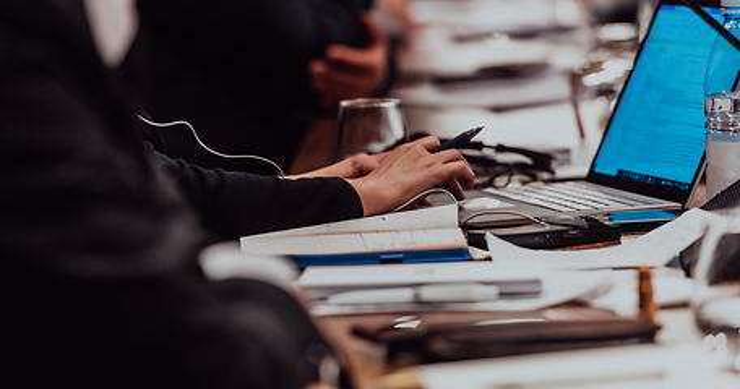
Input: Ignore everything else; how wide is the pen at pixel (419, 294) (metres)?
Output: 0.012
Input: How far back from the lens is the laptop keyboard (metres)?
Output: 1.384
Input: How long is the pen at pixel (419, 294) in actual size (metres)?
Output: 0.128
